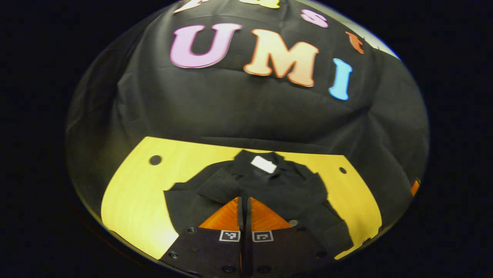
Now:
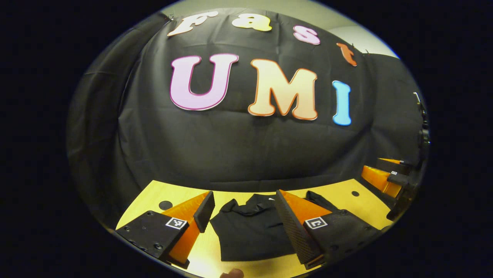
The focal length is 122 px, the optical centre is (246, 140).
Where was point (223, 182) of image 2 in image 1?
[214, 136]
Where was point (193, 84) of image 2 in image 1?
[194, 46]
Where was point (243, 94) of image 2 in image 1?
[242, 56]
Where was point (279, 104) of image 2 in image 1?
[276, 67]
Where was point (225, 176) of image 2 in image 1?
[217, 131]
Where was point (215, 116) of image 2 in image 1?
[212, 73]
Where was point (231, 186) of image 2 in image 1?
[221, 141]
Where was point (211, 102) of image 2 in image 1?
[209, 60]
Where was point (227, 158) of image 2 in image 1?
[220, 113]
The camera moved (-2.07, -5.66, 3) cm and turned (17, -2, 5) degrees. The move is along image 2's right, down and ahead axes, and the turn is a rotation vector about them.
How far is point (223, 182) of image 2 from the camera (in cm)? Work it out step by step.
In image 1: (214, 136)
Lens distortion: too large to triangulate
Depth ~ 58.2 cm
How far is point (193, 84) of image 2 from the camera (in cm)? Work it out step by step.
In image 1: (194, 46)
Lens distortion: too large to triangulate
Depth ~ 44.8 cm
